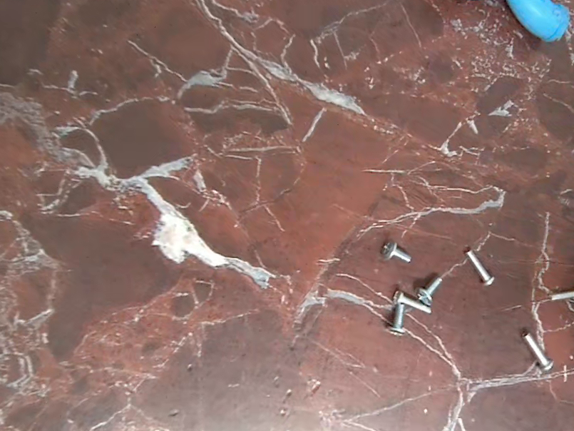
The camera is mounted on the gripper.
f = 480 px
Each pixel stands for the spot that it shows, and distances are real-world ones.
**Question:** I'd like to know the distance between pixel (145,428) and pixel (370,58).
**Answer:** 22.6cm

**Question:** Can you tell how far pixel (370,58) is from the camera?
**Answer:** 27.7cm

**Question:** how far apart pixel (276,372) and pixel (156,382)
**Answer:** 6.3cm

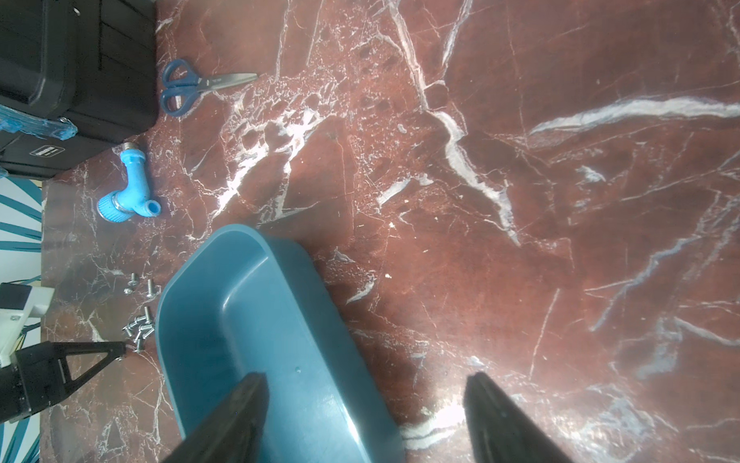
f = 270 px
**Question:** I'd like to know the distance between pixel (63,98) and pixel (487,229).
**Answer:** 45.0cm

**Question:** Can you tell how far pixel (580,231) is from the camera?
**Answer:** 17.9cm

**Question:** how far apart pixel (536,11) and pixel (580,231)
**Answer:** 14.7cm

